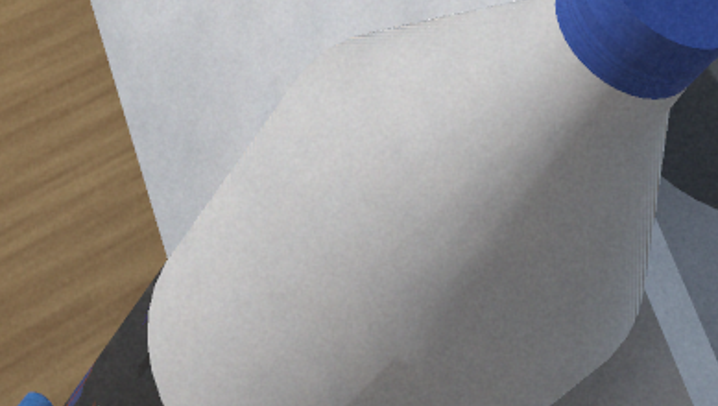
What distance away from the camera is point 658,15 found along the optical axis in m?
0.30

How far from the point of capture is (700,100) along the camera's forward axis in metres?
0.48

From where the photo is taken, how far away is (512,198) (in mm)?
328

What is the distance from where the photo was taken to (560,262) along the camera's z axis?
0.34 metres

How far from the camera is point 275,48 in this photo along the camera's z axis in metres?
0.54

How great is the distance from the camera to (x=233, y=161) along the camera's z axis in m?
0.57
